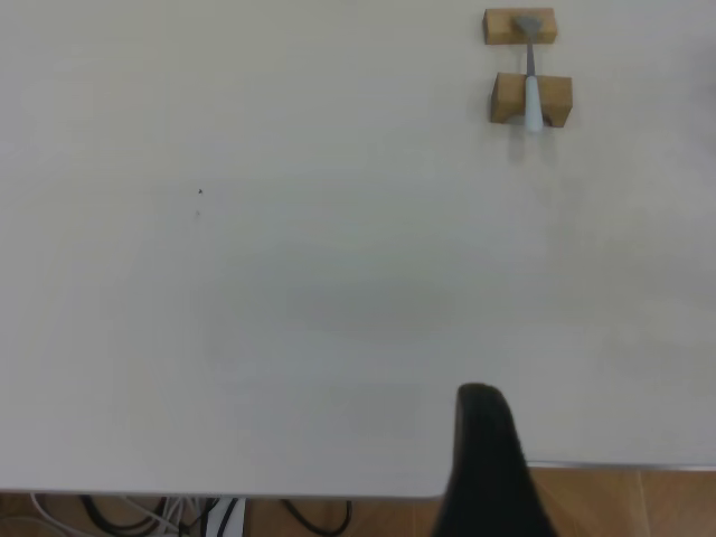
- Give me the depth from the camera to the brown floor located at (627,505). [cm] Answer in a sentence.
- The brown floor located at (627,505) appears at a camera distance of 138.6 centimetres.
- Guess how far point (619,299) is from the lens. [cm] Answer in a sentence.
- From where the picture was taken, point (619,299) is about 50.0 centimetres away.
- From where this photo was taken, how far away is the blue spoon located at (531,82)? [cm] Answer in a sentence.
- In camera coordinates, the blue spoon located at (531,82) has a depth of 55.1 centimetres.
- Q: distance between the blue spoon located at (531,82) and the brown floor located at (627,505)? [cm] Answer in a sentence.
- The blue spoon located at (531,82) and the brown floor located at (627,505) sit about 110.8 centimetres from each other.
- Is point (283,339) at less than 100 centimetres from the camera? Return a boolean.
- true
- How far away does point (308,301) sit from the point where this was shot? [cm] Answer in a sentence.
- From the viewpoint of this photo, point (308,301) is 50.0 centimetres away.
